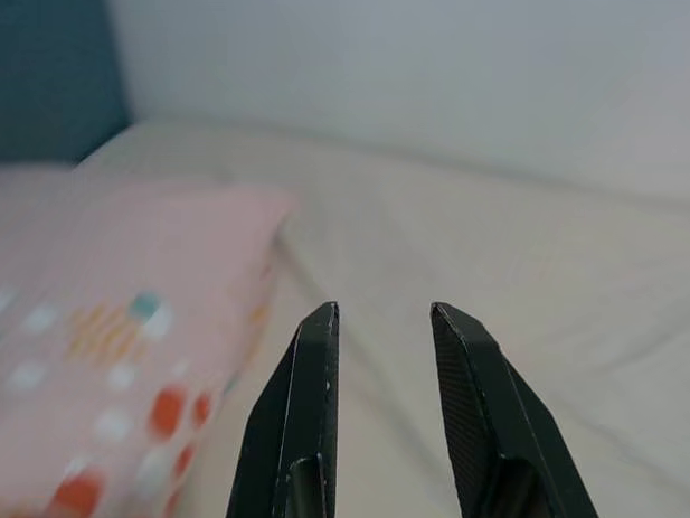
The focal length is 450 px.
[INFO] the point at x=586, y=170 depth estimate: 87 centimeters
[INFO] distance from the point at x=312, y=169 to the point at x=617, y=196: 59 centimeters
[INFO] depth of the point at x=617, y=196: 88 centimeters
